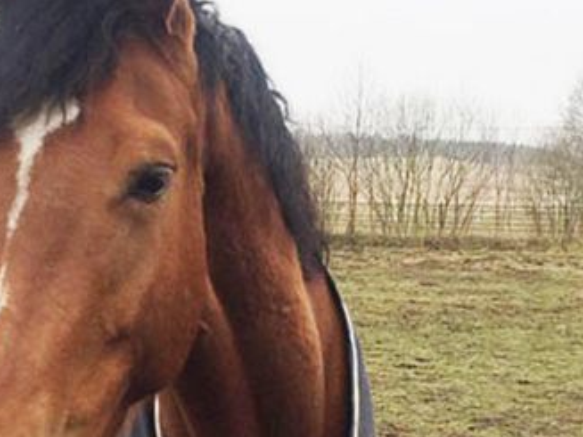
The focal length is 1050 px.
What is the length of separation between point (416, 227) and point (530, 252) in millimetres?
2583

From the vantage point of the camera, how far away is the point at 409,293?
14.5m

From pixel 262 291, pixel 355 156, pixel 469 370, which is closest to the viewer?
pixel 262 291

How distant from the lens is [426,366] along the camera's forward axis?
9534 millimetres

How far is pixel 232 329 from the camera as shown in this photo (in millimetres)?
2001

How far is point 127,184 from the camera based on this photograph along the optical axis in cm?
154

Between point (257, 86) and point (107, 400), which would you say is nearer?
point (107, 400)

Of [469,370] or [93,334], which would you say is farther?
[469,370]

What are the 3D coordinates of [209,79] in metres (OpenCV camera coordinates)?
(-0.15, -0.25, 1.91)

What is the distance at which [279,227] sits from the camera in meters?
2.11

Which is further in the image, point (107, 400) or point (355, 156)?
point (355, 156)

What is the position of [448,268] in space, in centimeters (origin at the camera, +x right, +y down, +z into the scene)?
(263, 84, 1780)

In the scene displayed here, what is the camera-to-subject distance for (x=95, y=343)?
1.51m

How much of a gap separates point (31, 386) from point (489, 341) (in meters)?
9.85

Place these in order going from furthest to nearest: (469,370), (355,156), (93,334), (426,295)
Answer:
(355,156), (426,295), (469,370), (93,334)

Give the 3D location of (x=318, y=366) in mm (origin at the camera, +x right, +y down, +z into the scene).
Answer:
(55, 305, 2157)

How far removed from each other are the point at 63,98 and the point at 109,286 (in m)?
0.29

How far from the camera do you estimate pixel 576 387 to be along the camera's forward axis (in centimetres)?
885

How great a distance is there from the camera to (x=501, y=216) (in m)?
23.4

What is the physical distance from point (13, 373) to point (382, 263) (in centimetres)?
1694

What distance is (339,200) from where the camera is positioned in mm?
22591

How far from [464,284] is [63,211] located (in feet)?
47.9

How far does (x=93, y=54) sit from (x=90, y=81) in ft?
0.15
